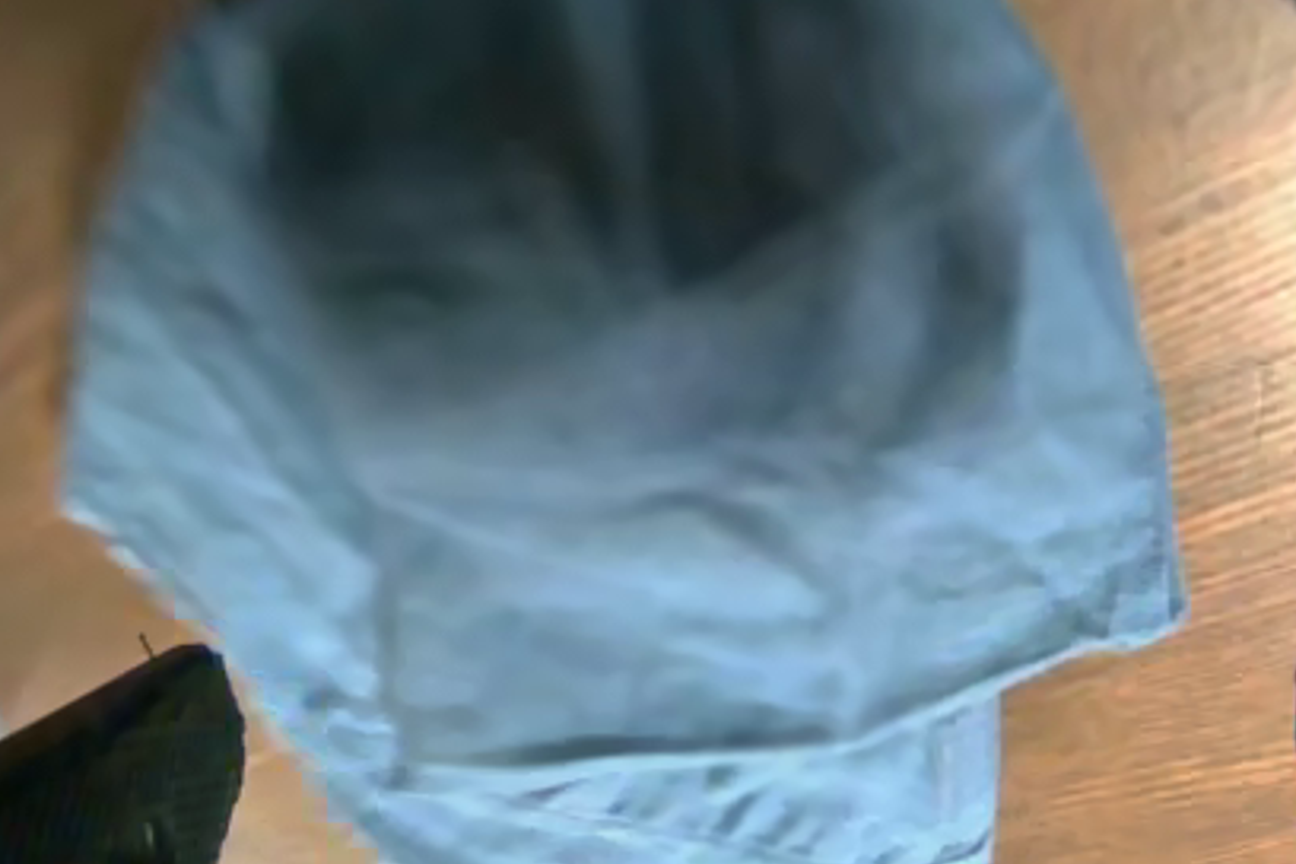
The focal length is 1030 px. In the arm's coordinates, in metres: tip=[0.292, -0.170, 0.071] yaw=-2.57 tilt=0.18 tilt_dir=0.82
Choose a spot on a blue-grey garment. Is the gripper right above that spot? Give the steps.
Blue-grey garment: pixel (640, 344)
Going straight down, the gripper lands at: (796, 391)
Gap right in the image ≈ -0.021 m
Gap up in the image ≈ 0.006 m
Image right, in the arm's axes = (cos(yaw), sin(yaw)) = (cos(-2.57), sin(-2.57)) = (-0.841, -0.541)
Image up, in the arm's axes = (-sin(yaw), cos(yaw)) = (0.541, -0.841)
Move = gap right · image right + gap up · image up = -0.021 · (-0.841, -0.541) + 0.006 · (0.541, -0.841) = (0.021, 0.006) m
Target = tip + move = (0.292, -0.170) + (0.021, 0.006) = (0.313, -0.164) m
Length of the move = √(0.021² + 0.006²) = 0.022 m
Lined up (within 0.02 m)? 0.022 ≥ 0.02, so no
